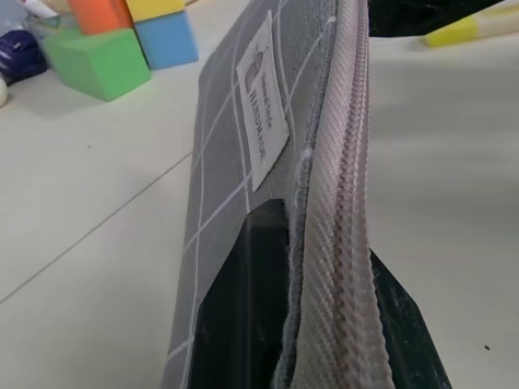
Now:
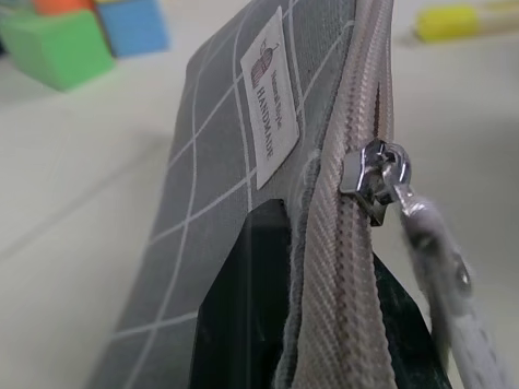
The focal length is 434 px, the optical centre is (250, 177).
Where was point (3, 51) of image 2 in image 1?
[49, 67]
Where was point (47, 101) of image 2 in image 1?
[94, 110]
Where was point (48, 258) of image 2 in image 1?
[119, 239]
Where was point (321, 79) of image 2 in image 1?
moved
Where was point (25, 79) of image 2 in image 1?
[70, 91]
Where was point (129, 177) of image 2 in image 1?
[179, 172]
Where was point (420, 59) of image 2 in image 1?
[426, 62]
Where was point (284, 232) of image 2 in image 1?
on the gripper
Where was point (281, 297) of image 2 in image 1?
on the gripper
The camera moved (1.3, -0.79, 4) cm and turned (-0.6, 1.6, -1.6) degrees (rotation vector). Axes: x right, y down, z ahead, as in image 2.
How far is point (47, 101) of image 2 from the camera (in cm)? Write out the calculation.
In image 1: (94, 110)
Lens distortion: small
With the camera's turn undone = (94, 110) rotated by (0.6, -1.6, 1.6) degrees = (82, 100)
Disparity in x = 82 - 47 = 35 px
Pixels from centre = 82 - 250 = -168 px
Depth = (focal length * move right - pixels from centre * move ahead) / disparity = (434 * 1.3 - (-168) * 4) / 35 = (564.2 - (-672)) / 35 = 1236.2 / 35 = 35.3 cm
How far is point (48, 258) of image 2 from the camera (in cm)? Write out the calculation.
In image 1: (119, 239)
Lens distortion: small
With the camera's turn undone = (119, 239) rotated by (0.6, -1.6, 1.6) degrees = (104, 231)
Disparity in x = 104 - 48 = 56 px
Pixels from centre = 104 - 250 = -146 px
Depth = (focal length * move right - pixels from centre * move ahead) / disparity = (434 * 1.3 - (-146) * 4) / 56 = (564.2 - (-584)) / 56 = 1148.2 / 56 = 20.5 cm
